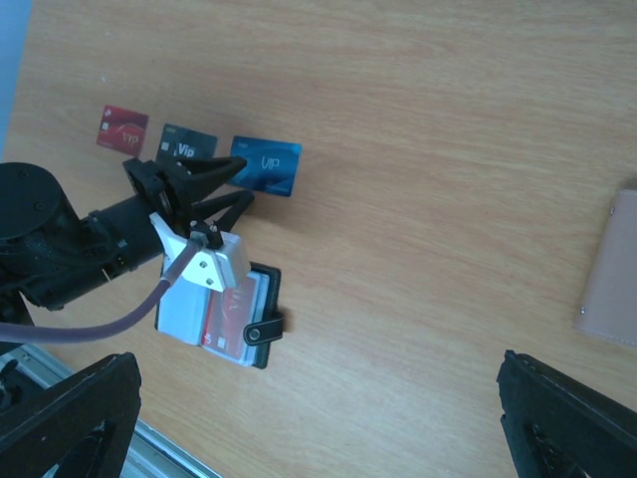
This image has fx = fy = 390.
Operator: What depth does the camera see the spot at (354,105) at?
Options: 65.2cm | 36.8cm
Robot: 36.8cm
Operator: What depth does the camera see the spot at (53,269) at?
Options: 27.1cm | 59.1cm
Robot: 27.1cm
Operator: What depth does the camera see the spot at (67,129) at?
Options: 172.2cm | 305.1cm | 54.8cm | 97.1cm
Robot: 54.8cm
